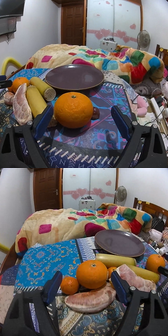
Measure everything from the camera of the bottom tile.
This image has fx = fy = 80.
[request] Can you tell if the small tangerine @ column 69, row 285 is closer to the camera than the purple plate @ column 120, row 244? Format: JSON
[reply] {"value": true}
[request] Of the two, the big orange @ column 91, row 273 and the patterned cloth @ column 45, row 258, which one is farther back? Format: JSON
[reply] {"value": "patterned cloth"}
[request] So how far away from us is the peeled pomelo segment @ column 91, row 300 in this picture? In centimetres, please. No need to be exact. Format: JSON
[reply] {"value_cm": 12}
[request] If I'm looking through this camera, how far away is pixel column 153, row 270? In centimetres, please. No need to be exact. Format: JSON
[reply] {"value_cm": 14}
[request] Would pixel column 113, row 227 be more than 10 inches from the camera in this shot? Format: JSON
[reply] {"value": true}
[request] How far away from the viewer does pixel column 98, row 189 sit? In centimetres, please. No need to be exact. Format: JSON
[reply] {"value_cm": 157}
